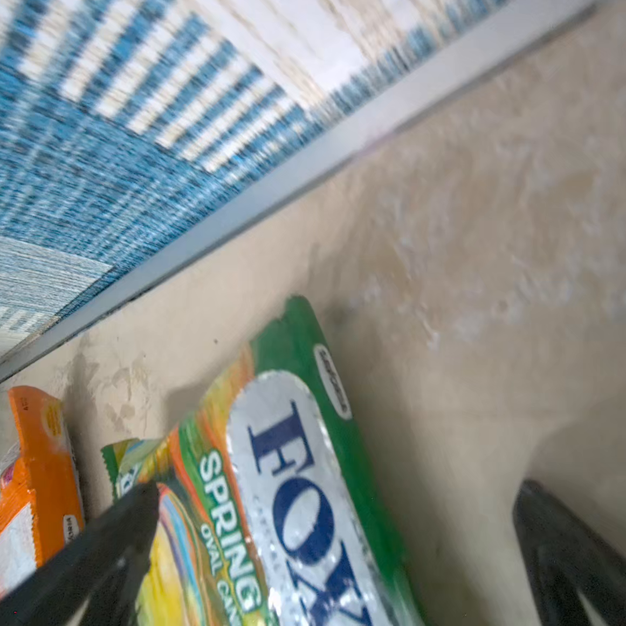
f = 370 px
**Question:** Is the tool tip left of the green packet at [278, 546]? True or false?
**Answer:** False

